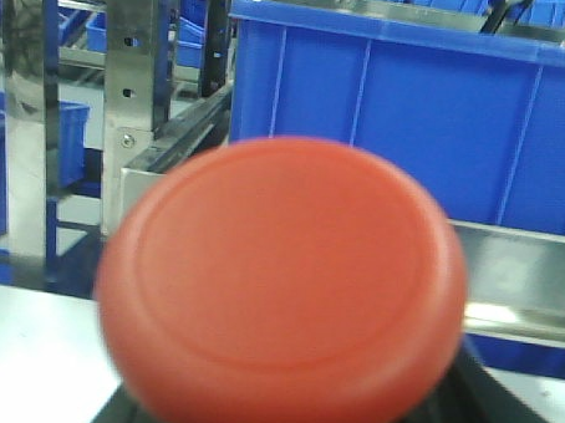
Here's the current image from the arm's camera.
For point 456,153 and the red button at pixel 281,294, whose distance to the camera is larger?
point 456,153
Find the distance between point 342,127 and the camera. Answer in metres. Just the number.
0.506
What's the distance to point 276,57 from the camera position? Answer in metres. Just the number.
0.488
Which of these is closer to the viewer: point 405,113 or point 31,296?
point 405,113
Distance from point 342,127 to the red button at pixel 281,294? Answer in metres. Just the number.
0.443
Depth estimate for point 512,268, please. Answer in metres. Just the number.
0.524
Next, the distance between point 405,113 and point 512,268. Answer in metres. Just the number.
0.162
